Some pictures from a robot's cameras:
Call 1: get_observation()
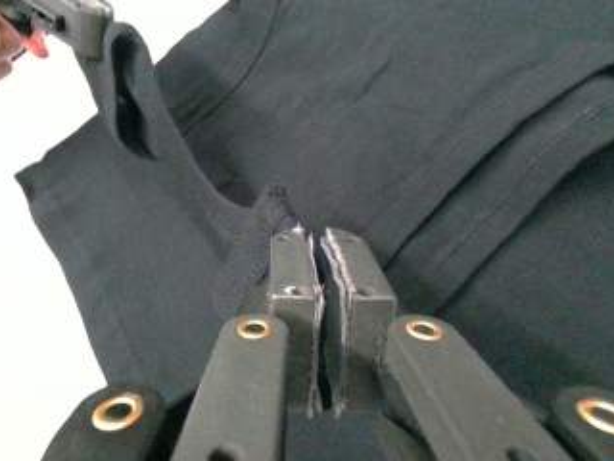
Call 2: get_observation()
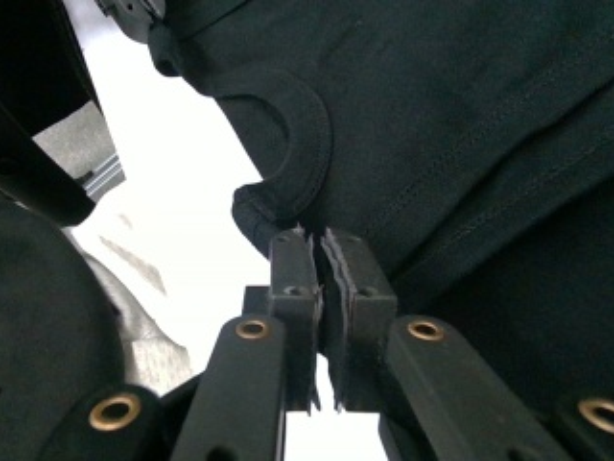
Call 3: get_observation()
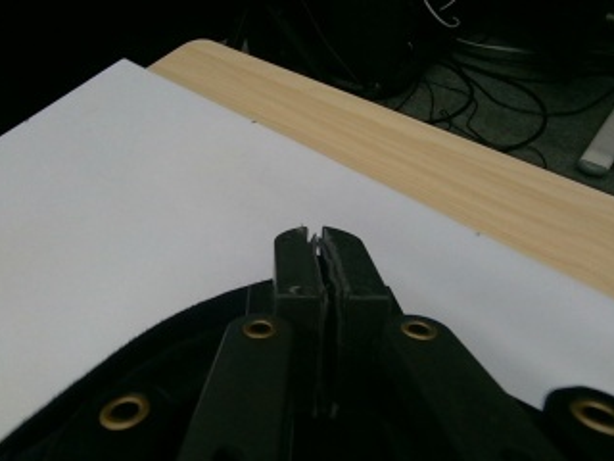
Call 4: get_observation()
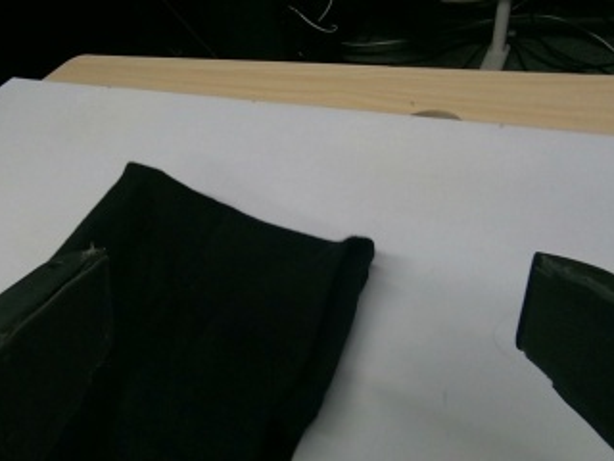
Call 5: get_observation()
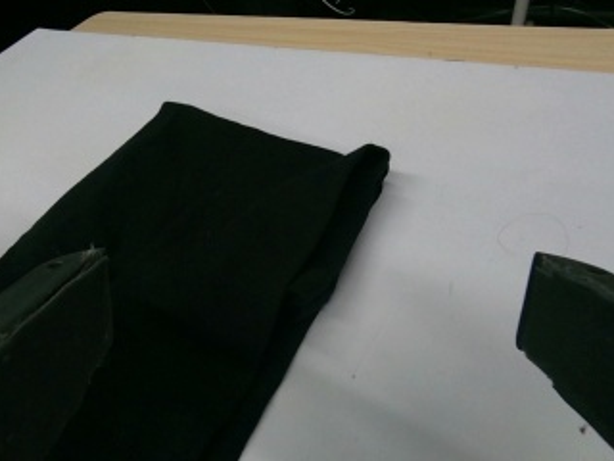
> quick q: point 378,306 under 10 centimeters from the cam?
No
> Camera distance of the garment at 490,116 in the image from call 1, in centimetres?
18.6 centimeters
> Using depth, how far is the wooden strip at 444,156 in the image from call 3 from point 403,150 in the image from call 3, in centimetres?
3.2 centimeters
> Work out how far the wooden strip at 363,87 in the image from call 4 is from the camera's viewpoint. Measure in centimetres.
38.5 centimeters
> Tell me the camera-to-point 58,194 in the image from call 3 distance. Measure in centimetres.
32.4 centimeters
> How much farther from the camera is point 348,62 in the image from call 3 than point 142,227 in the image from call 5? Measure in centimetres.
109.2 centimeters
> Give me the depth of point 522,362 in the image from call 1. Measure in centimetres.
13.6 centimeters
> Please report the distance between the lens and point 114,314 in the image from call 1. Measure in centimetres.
20.1 centimeters
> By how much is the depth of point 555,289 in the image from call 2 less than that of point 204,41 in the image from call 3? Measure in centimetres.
39.6 centimeters
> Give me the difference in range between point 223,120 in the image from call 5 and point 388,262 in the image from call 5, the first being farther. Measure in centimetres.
6.9 centimeters
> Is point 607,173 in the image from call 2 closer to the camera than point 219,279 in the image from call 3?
Yes
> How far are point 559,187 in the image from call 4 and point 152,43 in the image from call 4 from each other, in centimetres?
143.1 centimeters
